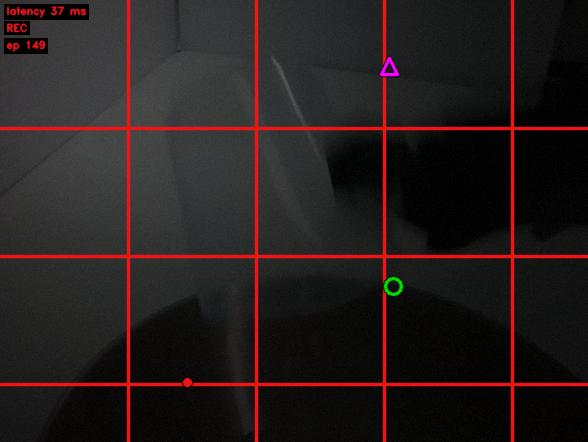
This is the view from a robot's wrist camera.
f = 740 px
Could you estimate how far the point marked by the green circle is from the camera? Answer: About 37.3 cm
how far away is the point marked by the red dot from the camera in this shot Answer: About 35.8 cm
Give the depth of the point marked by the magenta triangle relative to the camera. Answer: About 79.3 cm
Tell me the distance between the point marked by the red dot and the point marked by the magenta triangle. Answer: About 52.0 cm
